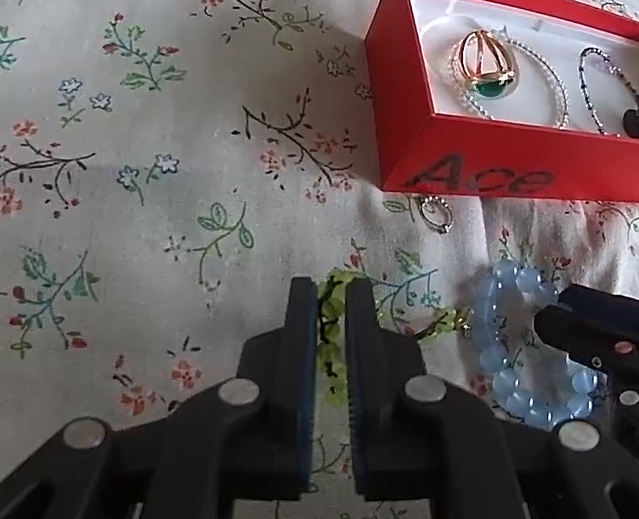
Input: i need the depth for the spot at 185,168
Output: Estimated at 18.2 cm.
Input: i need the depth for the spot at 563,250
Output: Estimated at 22.0 cm.
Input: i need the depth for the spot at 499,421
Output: Estimated at 7.9 cm.
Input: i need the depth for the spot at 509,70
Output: Estimated at 19.3 cm.
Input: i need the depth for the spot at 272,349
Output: Estimated at 9.8 cm.
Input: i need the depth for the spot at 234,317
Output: Estimated at 17.6 cm.
